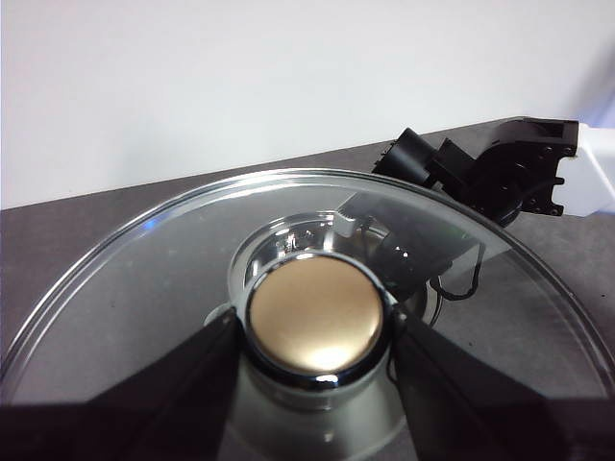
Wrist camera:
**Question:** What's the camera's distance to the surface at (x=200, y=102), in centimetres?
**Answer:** 76.5 centimetres

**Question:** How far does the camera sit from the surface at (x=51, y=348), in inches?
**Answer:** 7.1 inches

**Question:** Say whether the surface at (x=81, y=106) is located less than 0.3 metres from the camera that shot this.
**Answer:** no

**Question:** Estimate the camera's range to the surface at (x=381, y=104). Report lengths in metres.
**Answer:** 0.928 metres

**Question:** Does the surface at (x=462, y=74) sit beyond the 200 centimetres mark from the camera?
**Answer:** no

